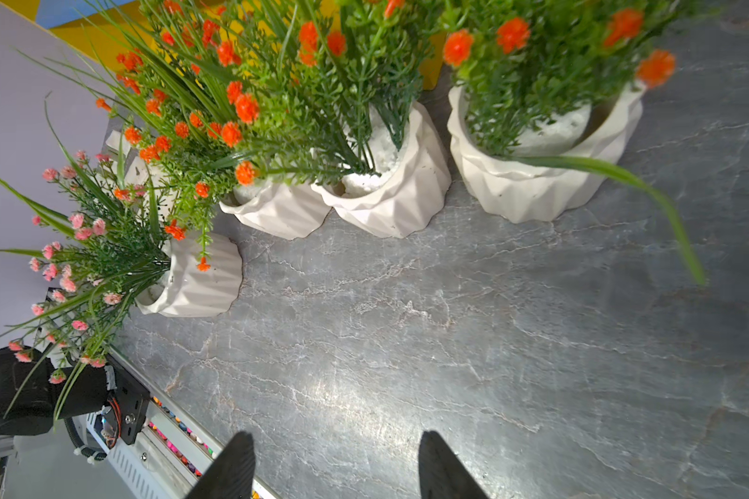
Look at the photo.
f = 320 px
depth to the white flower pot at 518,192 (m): 0.17
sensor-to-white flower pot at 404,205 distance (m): 0.21
